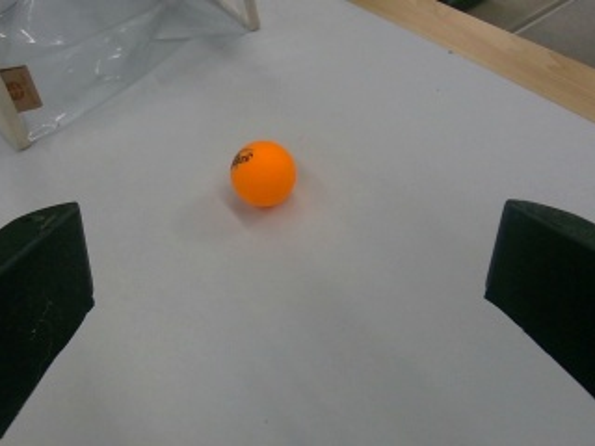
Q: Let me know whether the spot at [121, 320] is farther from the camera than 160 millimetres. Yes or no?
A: Yes
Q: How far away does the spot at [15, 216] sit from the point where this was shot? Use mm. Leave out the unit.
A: 248
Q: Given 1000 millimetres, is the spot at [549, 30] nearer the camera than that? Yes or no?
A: No
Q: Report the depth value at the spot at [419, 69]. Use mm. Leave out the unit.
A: 344
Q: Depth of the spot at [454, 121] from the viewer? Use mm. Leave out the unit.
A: 309
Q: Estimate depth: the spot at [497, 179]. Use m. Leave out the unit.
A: 0.278
